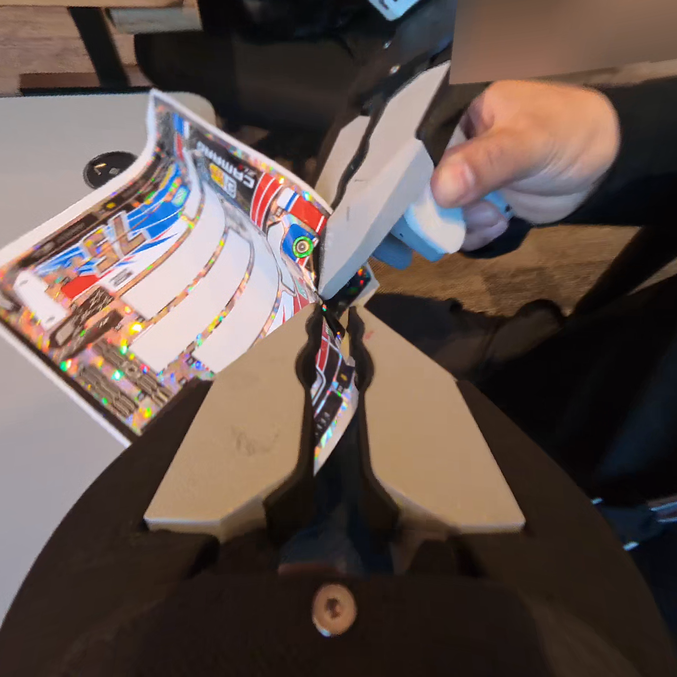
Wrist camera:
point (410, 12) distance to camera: 19.2 cm
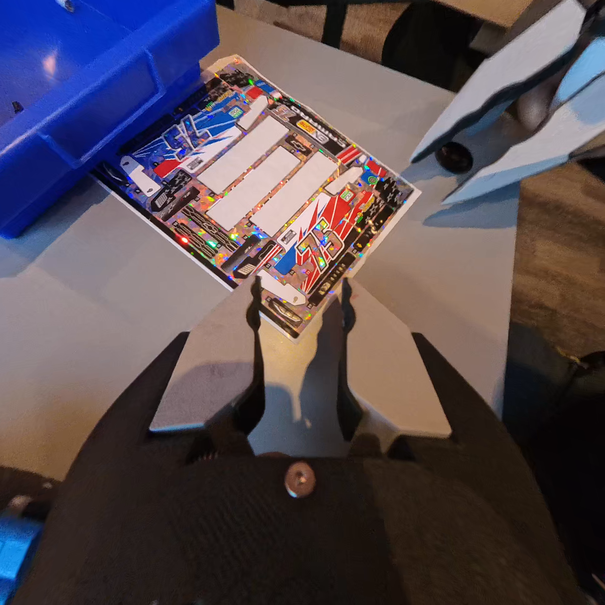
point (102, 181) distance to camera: 17.7 cm
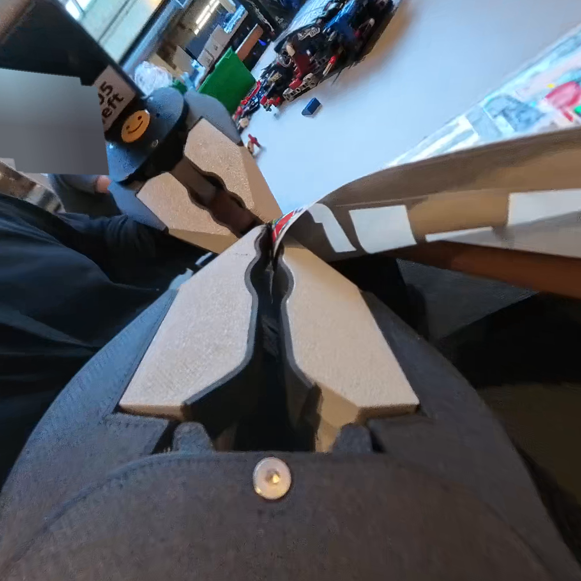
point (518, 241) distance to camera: 11.5 cm
